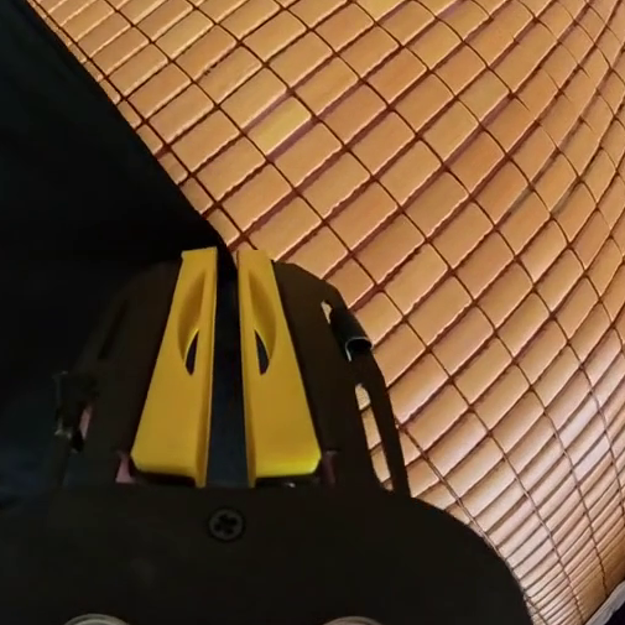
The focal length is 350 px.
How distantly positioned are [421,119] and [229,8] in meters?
0.157

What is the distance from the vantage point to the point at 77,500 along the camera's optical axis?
0.045 metres

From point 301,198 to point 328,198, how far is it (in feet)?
0.055

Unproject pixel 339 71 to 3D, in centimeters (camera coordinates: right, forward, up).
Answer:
(2.6, 19.6, 15.6)

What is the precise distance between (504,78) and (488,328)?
0.176 m

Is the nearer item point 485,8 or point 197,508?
point 197,508

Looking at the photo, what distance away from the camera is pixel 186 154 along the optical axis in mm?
193

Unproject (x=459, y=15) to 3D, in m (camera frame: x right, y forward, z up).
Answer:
(0.129, 0.194, 0.211)

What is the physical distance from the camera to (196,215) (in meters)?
0.193

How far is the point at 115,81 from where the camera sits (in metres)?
0.178

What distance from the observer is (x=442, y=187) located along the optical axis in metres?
0.212

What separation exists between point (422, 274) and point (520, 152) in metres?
0.115

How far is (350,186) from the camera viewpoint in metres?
0.208

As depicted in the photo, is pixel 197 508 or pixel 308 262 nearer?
pixel 197 508

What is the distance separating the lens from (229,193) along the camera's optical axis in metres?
0.201

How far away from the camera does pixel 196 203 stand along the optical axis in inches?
7.81

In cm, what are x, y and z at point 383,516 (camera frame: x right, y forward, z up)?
(1.3, 5.4, -3.4)

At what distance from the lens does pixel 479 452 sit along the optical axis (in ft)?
0.747

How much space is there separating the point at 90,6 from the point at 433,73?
10.81 inches

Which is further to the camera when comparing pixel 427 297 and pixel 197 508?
pixel 427 297

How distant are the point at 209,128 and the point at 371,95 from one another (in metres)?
0.110
